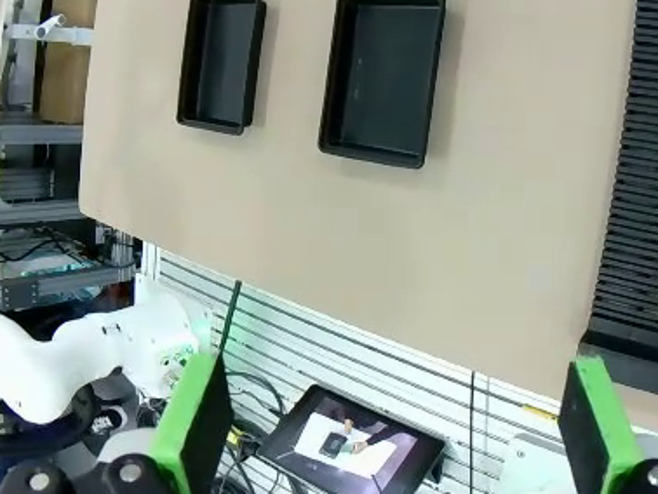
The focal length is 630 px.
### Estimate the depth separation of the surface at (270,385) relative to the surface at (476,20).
17.9 in

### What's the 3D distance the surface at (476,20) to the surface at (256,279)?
17.6 in

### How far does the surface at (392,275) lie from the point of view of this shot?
27.8 in

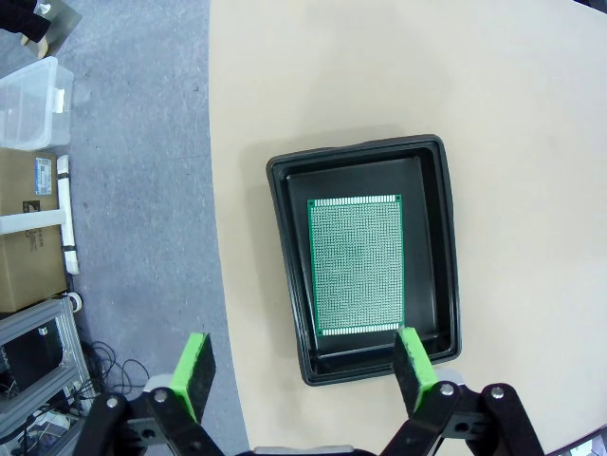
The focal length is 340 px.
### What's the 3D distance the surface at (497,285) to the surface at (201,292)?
42.9 in

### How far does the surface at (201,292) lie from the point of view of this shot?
47.5 in

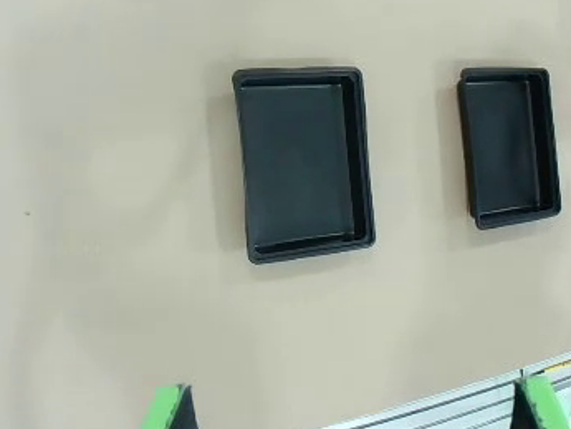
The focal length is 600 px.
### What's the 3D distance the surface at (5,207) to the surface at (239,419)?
12.8 in

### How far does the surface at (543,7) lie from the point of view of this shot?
28.2 in

